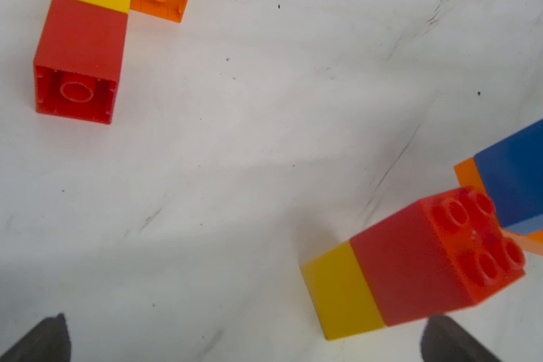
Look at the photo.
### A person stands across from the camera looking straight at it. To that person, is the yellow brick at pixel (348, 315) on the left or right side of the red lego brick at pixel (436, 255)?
right

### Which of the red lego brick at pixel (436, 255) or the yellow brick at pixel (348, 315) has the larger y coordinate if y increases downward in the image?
the yellow brick

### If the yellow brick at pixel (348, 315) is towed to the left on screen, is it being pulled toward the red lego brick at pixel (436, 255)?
no

